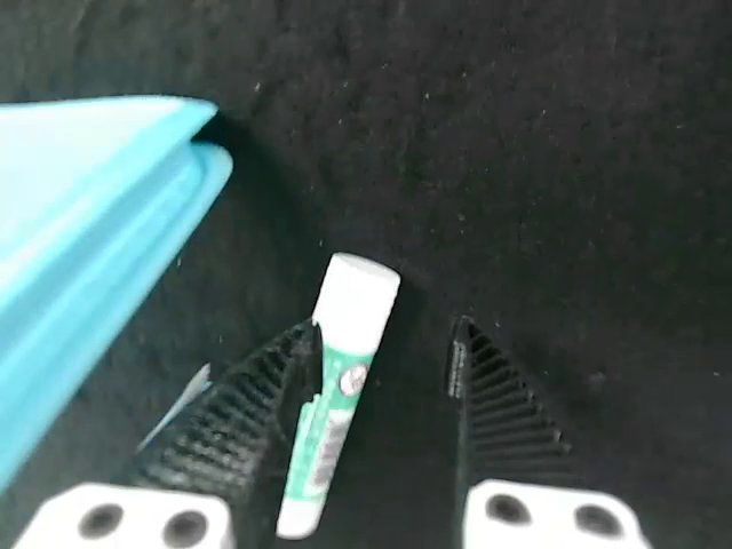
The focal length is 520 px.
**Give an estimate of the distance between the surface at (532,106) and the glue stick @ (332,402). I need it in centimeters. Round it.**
Roughly 9 cm

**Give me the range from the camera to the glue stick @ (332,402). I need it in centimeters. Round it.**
Roughly 14 cm

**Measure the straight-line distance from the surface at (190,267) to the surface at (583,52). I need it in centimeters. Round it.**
Roughly 13 cm

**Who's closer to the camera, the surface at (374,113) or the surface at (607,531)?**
The surface at (607,531)

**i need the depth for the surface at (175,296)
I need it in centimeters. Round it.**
Roughly 17 cm

